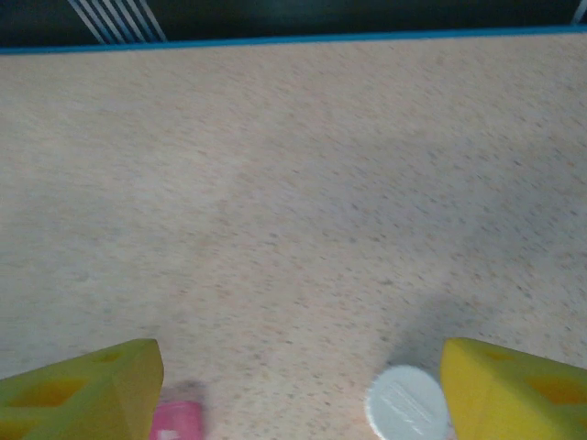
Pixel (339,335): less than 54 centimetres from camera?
Yep
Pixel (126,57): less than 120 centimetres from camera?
Yep
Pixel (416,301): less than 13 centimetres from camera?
Nope
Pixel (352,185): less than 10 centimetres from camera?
Nope
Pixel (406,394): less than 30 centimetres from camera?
Yep
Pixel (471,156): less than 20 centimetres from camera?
Nope
